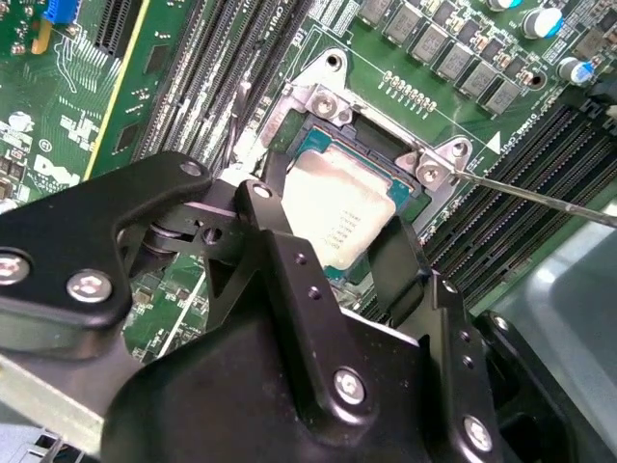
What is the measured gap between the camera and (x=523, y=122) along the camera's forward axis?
13.6 centimetres

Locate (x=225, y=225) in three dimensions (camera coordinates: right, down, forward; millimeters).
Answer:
(-22, -1, 104)

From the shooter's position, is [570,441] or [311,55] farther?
[311,55]

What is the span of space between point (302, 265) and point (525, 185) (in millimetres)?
108

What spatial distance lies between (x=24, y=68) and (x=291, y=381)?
15.2 cm

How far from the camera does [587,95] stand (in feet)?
0.391

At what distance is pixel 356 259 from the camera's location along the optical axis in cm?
16.6

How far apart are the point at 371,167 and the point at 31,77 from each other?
5.17 inches

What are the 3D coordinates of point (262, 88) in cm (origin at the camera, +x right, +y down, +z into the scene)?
(-1.6, -5.0, 13.5)

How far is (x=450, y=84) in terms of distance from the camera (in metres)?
0.131

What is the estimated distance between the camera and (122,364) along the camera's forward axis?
61mm

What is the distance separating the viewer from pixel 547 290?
15.7cm

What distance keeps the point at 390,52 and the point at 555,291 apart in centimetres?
11.5

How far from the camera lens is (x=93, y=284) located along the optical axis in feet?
0.198

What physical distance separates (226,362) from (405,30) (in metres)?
0.109

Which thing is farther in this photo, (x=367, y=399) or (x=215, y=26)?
(x=215, y=26)

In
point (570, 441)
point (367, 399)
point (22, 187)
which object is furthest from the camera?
point (22, 187)

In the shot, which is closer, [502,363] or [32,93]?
[502,363]

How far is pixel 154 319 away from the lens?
0.197 metres

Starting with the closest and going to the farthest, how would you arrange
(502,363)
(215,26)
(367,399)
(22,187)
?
(367,399) → (502,363) → (215,26) → (22,187)

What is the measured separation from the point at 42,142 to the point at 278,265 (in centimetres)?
13.2

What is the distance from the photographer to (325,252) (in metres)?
0.159

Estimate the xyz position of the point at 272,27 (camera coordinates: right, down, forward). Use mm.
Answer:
(-11, -67, 125)
